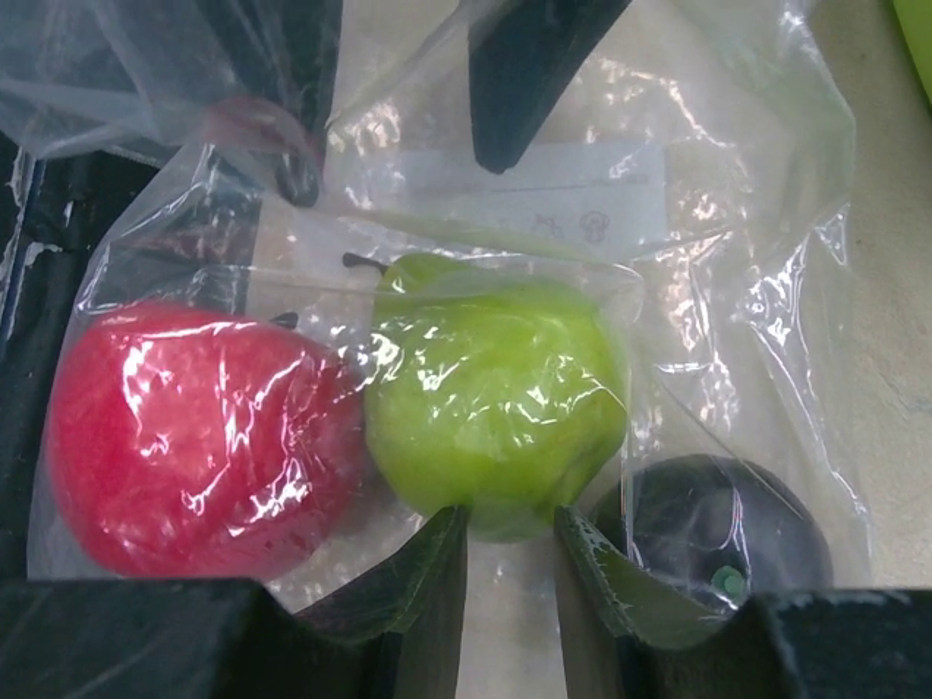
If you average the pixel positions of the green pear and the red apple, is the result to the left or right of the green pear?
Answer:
Left.
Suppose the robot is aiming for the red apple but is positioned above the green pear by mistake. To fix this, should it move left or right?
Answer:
Left.
